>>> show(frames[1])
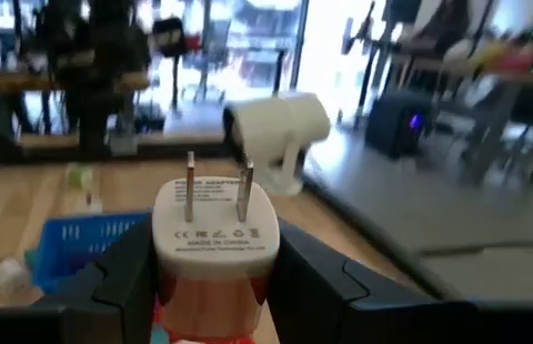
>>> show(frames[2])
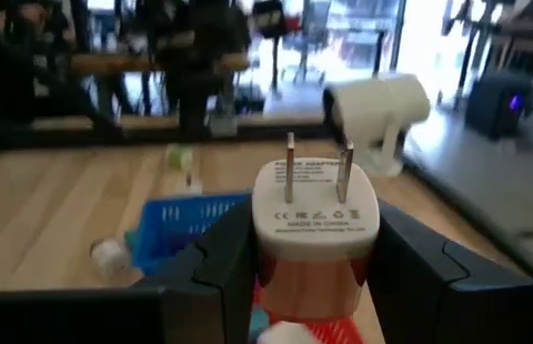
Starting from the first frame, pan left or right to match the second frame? left
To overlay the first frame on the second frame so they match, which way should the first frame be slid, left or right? right
